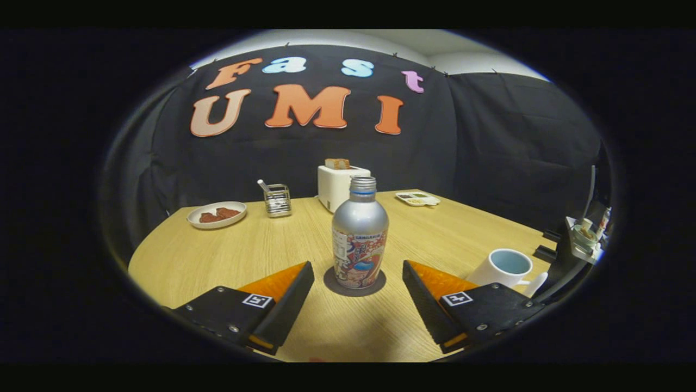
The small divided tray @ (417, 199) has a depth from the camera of 0.581 m.
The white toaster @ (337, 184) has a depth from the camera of 0.437 m.
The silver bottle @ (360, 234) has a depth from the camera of 0.173 m.
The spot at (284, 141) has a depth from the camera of 0.566 m.
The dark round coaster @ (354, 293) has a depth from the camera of 0.200 m.
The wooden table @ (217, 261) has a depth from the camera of 0.225 m.
